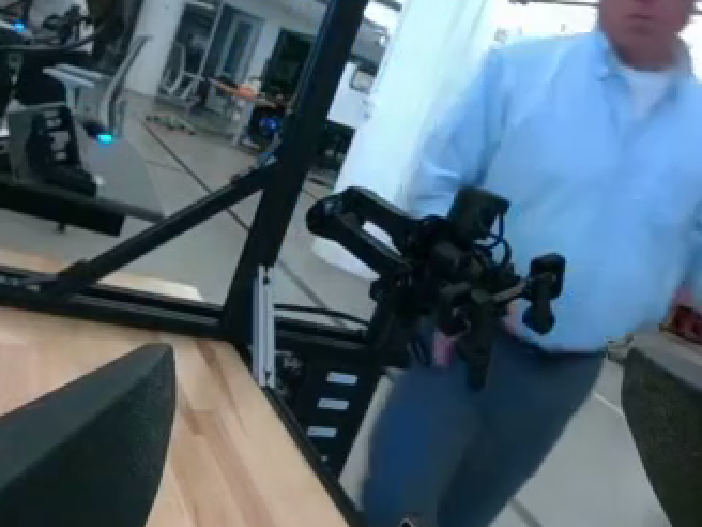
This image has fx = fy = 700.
[request] Depth estimate for point 187,487, please. Measure in metres.
[reply] 0.535
[request] Distance between point 187,487 and point 168,112 please
Measure in metres.
[reply] 4.286
[request] Estimate the depth separation of point 422,18 relative to point 127,397. Measure in metres.
[reply] 3.487
[request] Q: distance between point 598,448 and point 127,397? Measure in metres.
[reply] 3.399
[request] Estimate the true distance between point 300,382 and point 422,18. Measure in metres.
[reply] 3.069
[request] What is the distance between the camera and point 598,448? Measure in metres.
[reply] 3.176
